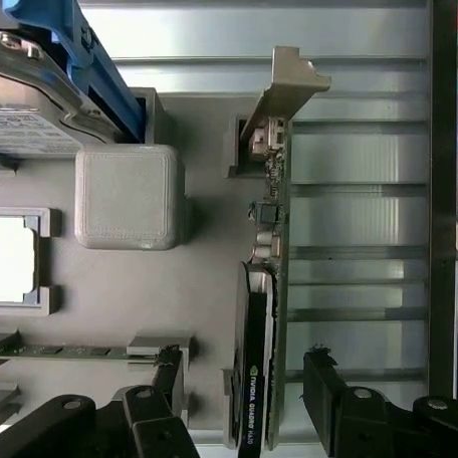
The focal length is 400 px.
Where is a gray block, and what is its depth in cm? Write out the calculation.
Location: (125, 196)
Edge pixels: (126, 144), (126, 249)
Size in pixels = 249 − 144 = 105 px
Real size ≈ 2.8 cm
Distance from the camera = focal length × real size / size in pixels = 400 × 2.8 / 105 = 10.7 cm
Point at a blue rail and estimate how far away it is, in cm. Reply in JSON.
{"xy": [67, 45], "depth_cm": 10.5}
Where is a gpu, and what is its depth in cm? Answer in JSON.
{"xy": [262, 302], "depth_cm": 17.1}
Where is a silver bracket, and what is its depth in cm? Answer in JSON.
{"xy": [288, 84], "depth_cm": 12.6}
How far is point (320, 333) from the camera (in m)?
0.253
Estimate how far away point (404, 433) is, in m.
0.094
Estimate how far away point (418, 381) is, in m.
0.251
